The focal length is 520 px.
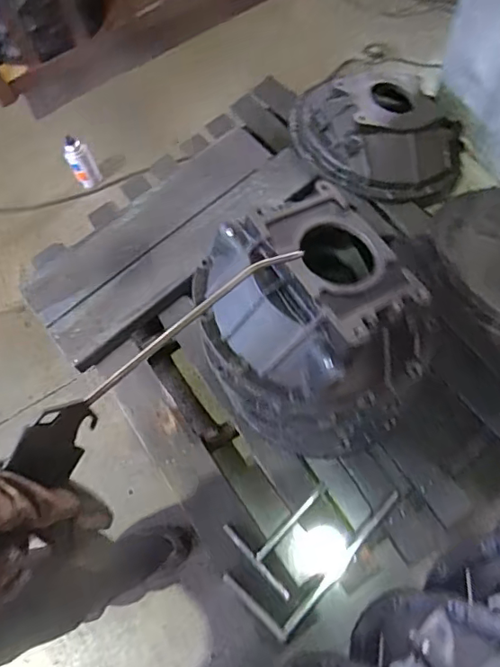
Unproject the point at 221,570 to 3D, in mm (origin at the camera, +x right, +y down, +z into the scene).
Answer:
(-54, 449, 995)

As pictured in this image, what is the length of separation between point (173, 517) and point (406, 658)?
517 mm

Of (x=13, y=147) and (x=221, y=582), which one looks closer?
(x=221, y=582)

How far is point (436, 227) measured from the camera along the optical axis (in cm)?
112.5

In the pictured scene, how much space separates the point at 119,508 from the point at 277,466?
1.192 feet

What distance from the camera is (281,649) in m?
0.941

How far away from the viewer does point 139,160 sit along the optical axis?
1.516m

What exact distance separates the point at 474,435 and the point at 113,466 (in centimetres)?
78.4

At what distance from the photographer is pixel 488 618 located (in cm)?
76.1

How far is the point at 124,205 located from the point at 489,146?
2.910 feet

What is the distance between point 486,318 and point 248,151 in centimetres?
67.3

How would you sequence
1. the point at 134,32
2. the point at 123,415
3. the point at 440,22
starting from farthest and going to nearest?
the point at 134,32 > the point at 440,22 > the point at 123,415

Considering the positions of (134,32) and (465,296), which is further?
(134,32)

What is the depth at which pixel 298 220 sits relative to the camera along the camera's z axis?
772 millimetres

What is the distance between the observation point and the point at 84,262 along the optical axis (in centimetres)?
123.4

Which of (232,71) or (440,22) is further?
(232,71)

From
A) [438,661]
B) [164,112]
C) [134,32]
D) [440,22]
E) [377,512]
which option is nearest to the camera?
[438,661]

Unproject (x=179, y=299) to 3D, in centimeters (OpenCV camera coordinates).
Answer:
(-16.0, -7.6, 118.8)

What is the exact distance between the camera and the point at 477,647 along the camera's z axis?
0.744 metres

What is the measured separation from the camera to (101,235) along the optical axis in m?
1.263

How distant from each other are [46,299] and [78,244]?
161mm

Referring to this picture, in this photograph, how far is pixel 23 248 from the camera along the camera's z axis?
136.4 centimetres

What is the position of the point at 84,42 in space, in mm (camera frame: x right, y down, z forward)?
(-456, -803, 1448)
